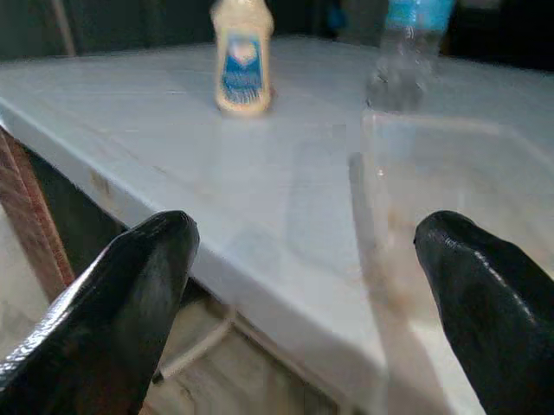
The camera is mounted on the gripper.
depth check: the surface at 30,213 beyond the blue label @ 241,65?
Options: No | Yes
Yes
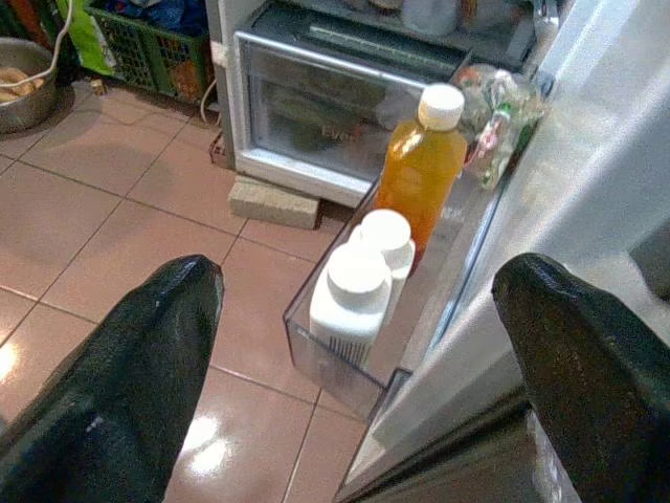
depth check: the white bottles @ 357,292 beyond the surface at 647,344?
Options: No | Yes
Yes
